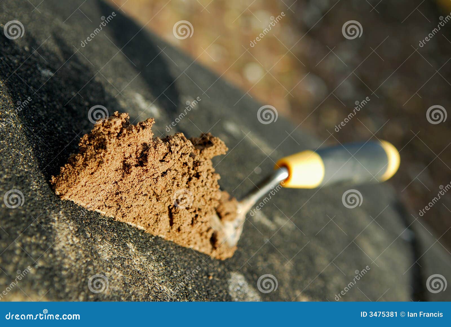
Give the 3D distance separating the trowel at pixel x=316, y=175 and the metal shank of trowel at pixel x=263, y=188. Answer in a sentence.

The actual distance between the trowel at pixel x=316, y=175 and the metal shank of trowel at pixel x=263, y=188 is close to 4.7 centimetres.

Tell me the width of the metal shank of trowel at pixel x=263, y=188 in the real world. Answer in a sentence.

From the image, the width of the metal shank of trowel at pixel x=263, y=188 is estimated at 1.1 centimetres.

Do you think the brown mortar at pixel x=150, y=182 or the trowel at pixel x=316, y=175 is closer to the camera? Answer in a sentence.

When the brown mortar at pixel x=150, y=182 and the trowel at pixel x=316, y=175 are compared by distance to the camera, the closer is the brown mortar.

